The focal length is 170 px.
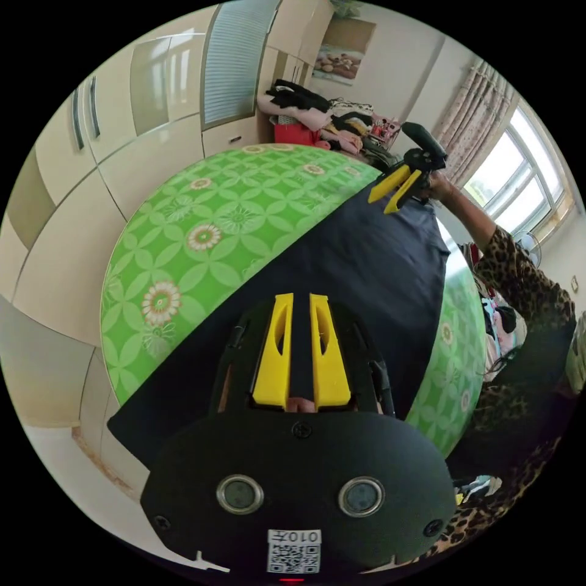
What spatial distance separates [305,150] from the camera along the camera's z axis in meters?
0.57

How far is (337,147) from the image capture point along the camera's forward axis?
3.570ft

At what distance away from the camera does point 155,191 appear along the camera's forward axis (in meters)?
0.32
